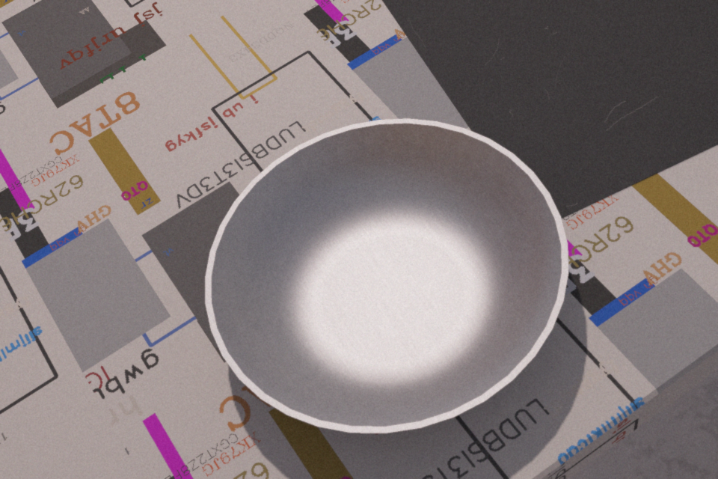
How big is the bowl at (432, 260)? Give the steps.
Real size: about 17.3 cm
Edge pixels: (212, 332), (561, 219)
Apparent size = sqrt((561 - 212)^2 + (332 - 219)^2) = 367 px
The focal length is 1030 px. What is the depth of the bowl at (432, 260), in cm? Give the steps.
Distance from the camera = focal length * real size / apparent size = 1030 * 17.3 / 367 = 48.6 cm
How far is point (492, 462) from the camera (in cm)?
46.5
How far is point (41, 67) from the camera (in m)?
0.66
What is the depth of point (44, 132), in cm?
62.3
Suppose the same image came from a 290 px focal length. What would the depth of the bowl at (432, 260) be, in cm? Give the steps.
Distance from the camera = focal length * real size / apparent size = 290 * 17.3 / 367 = 13.7 cm
